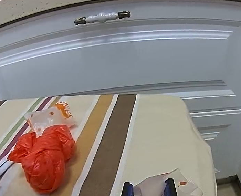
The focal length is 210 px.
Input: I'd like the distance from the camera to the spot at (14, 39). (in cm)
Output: About 46.5 cm.
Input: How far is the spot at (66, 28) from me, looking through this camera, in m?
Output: About 0.456 m.
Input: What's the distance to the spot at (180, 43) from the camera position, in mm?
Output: About 477 mm.
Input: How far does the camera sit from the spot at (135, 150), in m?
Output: About 0.226 m.
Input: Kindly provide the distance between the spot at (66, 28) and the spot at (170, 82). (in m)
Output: About 0.289 m.
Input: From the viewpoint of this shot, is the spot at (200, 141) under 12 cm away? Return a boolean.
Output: False
